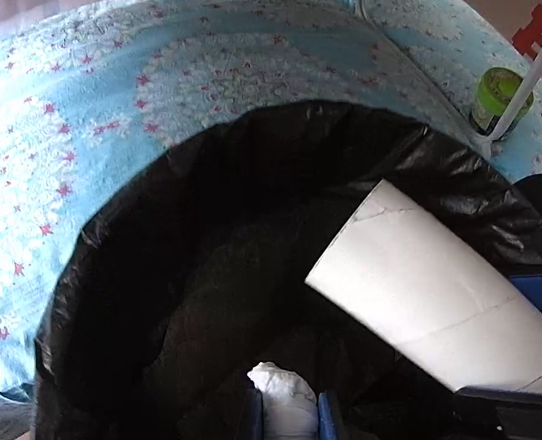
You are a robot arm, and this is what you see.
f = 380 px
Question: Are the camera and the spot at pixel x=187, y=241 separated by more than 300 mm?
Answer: No

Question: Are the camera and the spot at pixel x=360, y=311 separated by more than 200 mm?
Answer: No

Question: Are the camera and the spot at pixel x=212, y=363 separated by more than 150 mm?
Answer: Yes

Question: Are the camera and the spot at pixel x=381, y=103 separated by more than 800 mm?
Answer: No

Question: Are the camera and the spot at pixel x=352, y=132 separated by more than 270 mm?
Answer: No

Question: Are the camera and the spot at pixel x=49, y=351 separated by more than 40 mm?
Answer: Yes

